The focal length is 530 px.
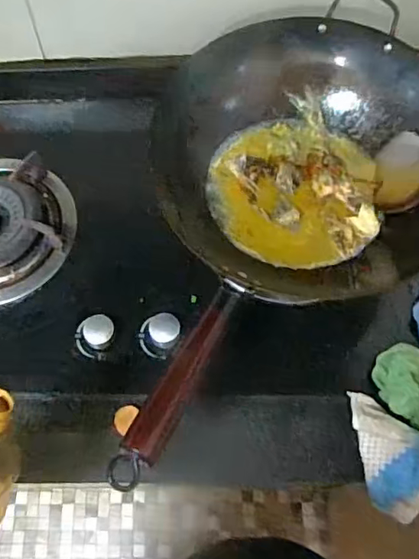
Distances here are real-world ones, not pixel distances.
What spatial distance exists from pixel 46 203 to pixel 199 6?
1.090 ft

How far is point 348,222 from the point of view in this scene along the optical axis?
63.1cm

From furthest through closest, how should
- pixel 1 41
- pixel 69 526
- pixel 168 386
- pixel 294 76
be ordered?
pixel 69 526, pixel 1 41, pixel 294 76, pixel 168 386

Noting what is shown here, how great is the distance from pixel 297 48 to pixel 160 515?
1080 mm

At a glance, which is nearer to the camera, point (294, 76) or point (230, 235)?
point (230, 235)

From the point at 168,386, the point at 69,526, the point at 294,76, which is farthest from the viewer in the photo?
the point at 69,526

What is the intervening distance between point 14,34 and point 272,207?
0.498 m

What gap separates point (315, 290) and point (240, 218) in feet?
0.404

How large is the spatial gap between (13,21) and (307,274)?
59.3 centimetres

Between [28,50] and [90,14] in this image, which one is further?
[28,50]

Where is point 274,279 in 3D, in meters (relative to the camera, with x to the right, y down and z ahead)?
(0.077, 0.000, 0.645)

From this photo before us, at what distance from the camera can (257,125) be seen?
2.239 feet

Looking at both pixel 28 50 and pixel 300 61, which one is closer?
pixel 300 61

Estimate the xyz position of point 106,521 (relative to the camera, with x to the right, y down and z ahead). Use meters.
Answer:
(-0.252, 0.588, 1.281)

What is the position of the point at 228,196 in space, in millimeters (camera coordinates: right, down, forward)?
(22, -101, 646)

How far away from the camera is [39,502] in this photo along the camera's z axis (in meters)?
1.297

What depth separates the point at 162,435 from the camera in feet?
1.432

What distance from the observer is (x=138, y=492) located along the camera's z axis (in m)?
1.303

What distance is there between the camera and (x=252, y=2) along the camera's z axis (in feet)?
2.302

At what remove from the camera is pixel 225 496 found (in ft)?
4.216

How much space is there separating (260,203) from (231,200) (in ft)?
0.115

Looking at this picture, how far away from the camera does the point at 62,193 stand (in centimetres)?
72.1

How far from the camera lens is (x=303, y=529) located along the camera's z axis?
1.292 meters
